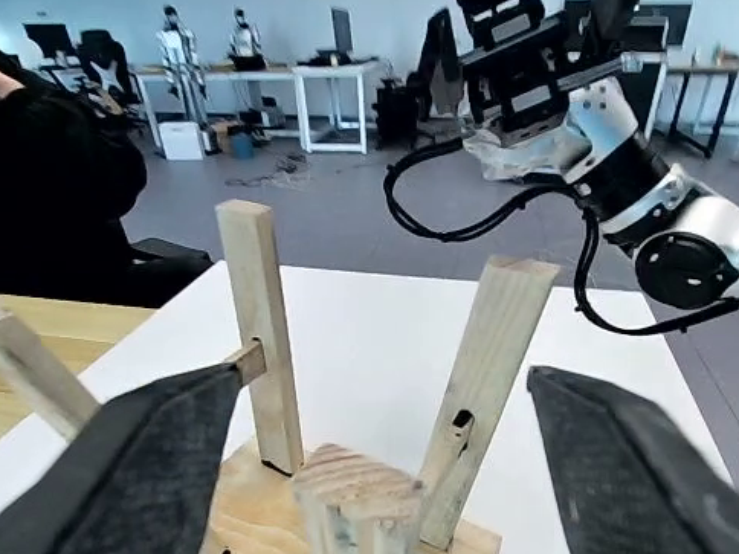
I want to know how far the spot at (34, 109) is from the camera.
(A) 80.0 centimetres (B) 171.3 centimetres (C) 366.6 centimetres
(A)
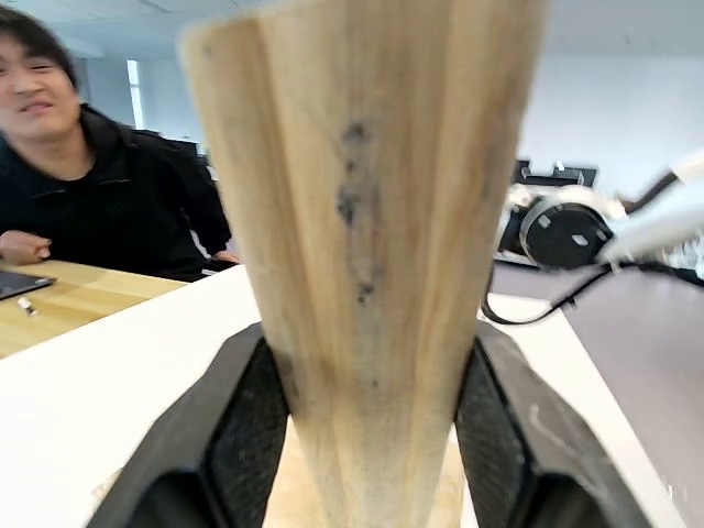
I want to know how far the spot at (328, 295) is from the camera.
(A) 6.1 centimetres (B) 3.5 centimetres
(A)
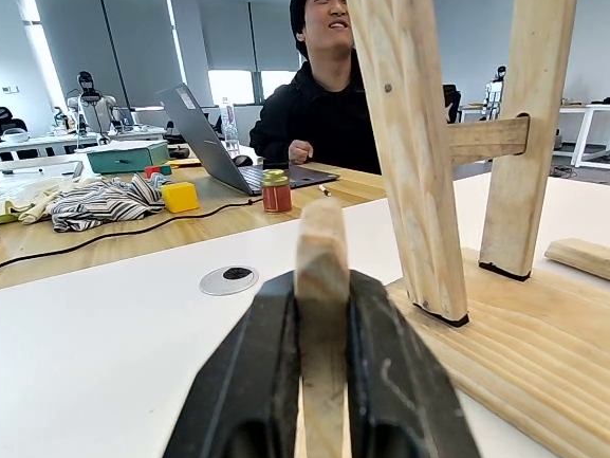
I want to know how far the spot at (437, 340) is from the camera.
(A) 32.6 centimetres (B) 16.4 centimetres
(B)
